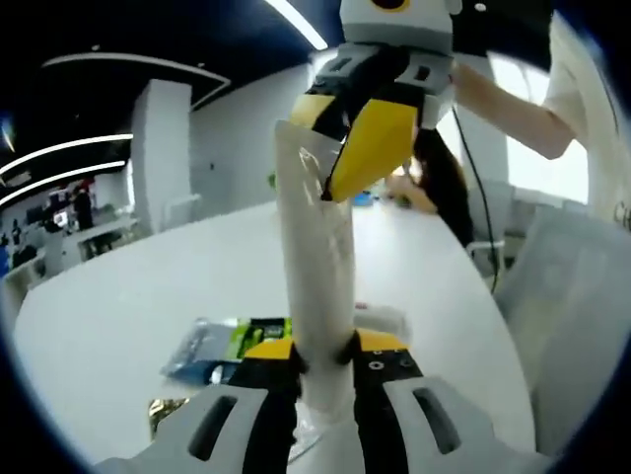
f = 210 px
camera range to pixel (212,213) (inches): 126.2
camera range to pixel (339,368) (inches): 3.6
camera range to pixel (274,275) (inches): 15.1
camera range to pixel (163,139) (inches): 77.3
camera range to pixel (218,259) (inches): 18.7
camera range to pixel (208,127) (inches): 112.4
